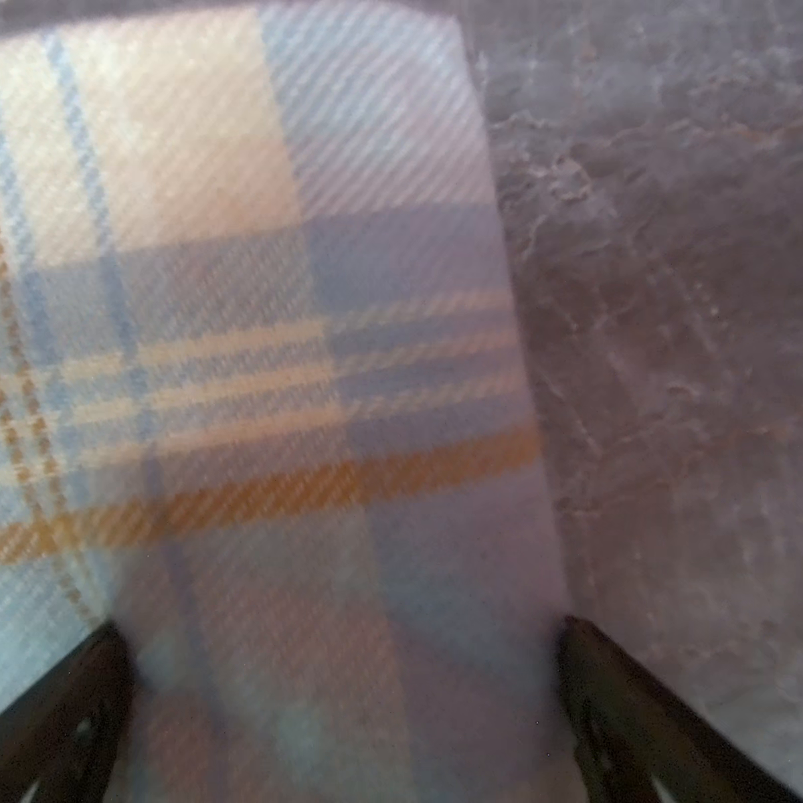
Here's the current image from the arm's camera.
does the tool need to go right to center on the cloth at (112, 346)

no

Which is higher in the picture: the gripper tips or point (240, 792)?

the gripper tips

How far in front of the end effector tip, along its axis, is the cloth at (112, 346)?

2.1 cm

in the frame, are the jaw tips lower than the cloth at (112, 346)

yes

